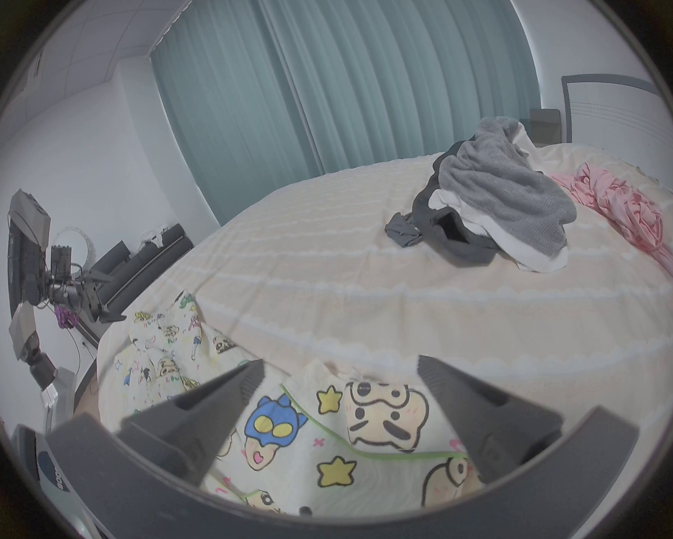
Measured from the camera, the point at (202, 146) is 145.0 centimeters away.
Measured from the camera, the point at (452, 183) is 25.2 centimeters away.
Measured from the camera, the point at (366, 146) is 116.3 centimeters away.
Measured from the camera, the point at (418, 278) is 20.2 centimeters away.
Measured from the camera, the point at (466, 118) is 82.0 centimeters away.
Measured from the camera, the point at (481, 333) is 12.8 centimeters away.
